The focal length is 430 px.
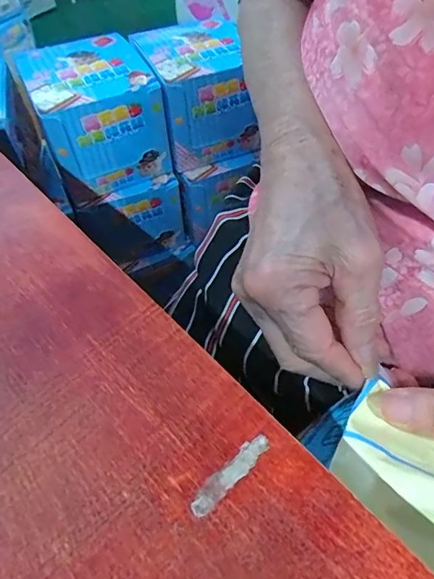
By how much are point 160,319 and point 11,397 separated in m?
0.046

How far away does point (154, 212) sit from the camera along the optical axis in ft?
2.065

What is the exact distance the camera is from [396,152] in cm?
19.1

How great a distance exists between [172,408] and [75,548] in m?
0.038

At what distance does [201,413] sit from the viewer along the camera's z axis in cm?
12.0

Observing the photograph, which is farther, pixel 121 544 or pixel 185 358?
pixel 185 358

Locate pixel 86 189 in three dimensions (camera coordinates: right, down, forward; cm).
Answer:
(-17.1, -13.2, 57.0)

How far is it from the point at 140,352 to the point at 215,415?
0.098 ft

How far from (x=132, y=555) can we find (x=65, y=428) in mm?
36

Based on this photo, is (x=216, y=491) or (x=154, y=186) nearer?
(x=216, y=491)

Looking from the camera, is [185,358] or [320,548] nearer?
[320,548]

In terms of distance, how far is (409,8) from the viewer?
0.177 meters

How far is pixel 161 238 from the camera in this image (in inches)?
26.45

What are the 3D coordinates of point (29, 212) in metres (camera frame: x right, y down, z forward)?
(-0.071, -0.030, 0.167)

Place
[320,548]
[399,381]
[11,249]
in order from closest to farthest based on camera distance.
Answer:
[320,548] → [11,249] → [399,381]

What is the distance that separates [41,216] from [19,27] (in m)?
0.969

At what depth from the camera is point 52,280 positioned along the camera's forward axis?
0.485 feet

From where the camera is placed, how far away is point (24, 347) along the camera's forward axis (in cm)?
13.4

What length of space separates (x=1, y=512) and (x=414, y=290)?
206 mm

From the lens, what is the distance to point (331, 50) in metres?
0.206

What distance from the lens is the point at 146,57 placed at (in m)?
0.539

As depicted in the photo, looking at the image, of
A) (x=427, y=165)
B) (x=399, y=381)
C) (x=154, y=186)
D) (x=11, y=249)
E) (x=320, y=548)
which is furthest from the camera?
(x=154, y=186)

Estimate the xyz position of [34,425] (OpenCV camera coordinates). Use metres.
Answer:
(-0.049, 0.036, 0.121)
